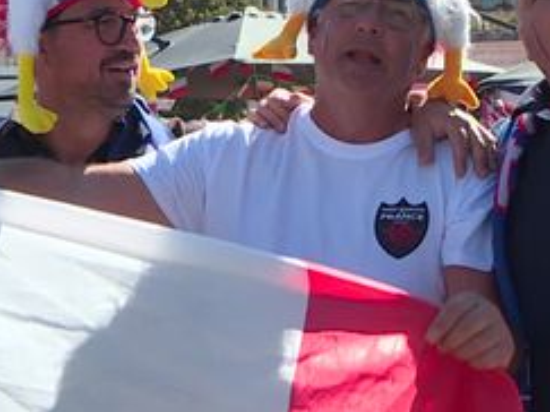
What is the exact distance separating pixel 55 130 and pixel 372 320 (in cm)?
127

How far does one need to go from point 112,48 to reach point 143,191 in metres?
0.83

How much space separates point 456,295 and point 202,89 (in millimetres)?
9689

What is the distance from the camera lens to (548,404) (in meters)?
2.14

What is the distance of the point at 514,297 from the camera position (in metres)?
2.12

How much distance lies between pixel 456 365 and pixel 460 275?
18cm

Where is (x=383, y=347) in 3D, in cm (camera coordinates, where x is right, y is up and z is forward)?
(19, -24, 206)

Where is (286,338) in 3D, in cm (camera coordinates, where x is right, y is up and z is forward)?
(2, -23, 205)

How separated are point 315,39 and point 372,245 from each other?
1.38 feet

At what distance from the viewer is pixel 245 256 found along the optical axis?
2051 millimetres

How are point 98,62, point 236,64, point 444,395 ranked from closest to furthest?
point 444,395 < point 98,62 < point 236,64

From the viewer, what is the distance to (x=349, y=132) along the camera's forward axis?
7.28ft

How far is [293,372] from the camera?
2041 mm

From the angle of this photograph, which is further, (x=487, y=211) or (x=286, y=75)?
(x=286, y=75)

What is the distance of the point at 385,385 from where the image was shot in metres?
2.06

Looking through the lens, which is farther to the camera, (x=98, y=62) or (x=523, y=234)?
(x=98, y=62)

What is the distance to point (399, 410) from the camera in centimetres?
204

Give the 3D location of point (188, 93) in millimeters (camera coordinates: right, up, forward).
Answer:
(-831, 1085, 11848)

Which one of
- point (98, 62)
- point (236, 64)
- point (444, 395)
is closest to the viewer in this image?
point (444, 395)

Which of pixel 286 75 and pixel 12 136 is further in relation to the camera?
pixel 286 75

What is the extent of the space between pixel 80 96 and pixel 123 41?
174 millimetres

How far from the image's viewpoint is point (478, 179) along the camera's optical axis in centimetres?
221

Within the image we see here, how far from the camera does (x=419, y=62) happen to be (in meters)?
2.31
